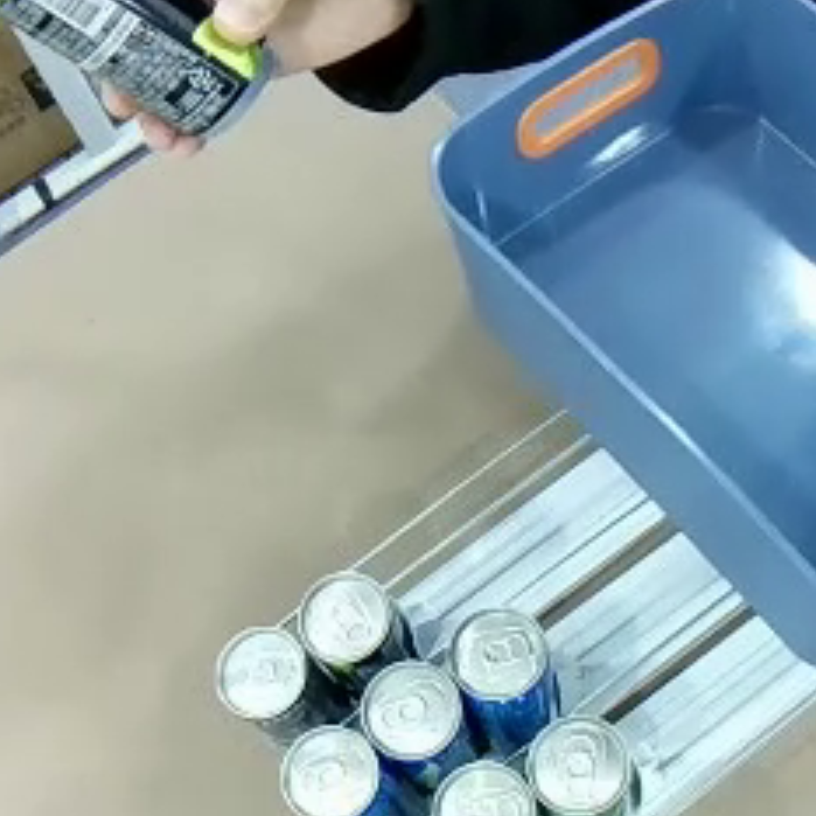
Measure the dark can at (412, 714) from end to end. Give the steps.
True size ≈ 5.9 cm
Edge pixels: (380, 678), (457, 764)
Apparent size = √((457 - 380)² + (764 - 678)²) = 115 px
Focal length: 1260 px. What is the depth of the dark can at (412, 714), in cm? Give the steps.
Depth = focal length × true size / apparent size = 1260 × 5.9 / 115 = 64.6 cm
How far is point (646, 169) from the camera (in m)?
0.592
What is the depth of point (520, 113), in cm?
52.4
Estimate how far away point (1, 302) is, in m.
0.923
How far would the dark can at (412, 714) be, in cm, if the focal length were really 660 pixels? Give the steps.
Depth = focal length × true size / apparent size = 660 × 5.9 / 115 = 33.9 cm
